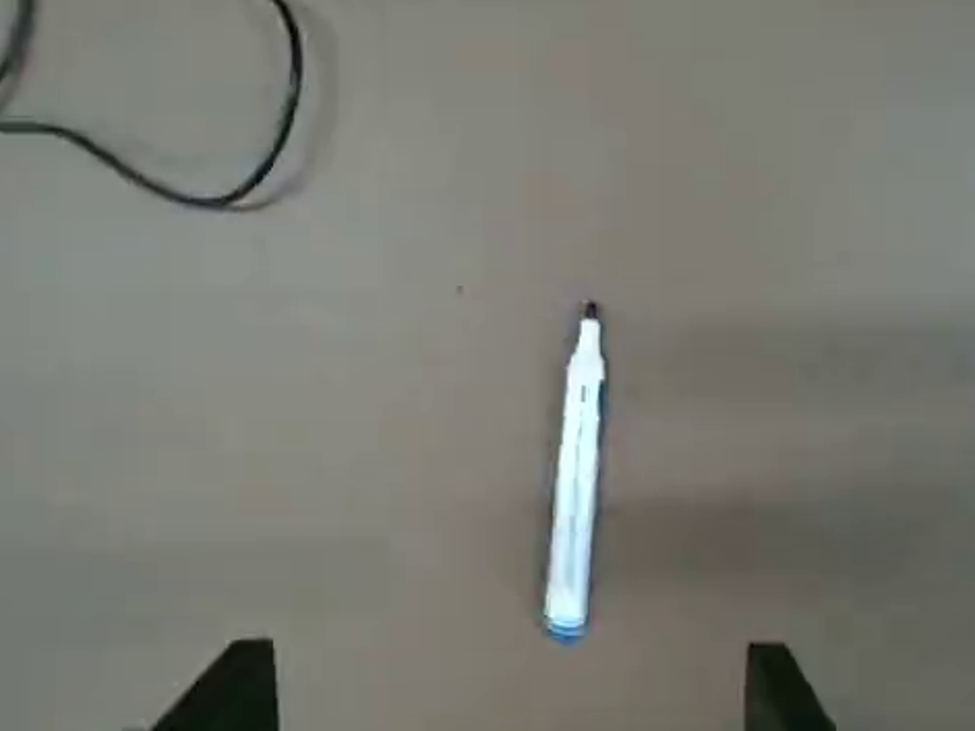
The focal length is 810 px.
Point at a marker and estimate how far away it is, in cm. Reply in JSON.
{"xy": [572, 471], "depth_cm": 32.7}
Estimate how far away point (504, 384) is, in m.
0.326
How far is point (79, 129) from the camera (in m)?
0.320
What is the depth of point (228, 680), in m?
0.122
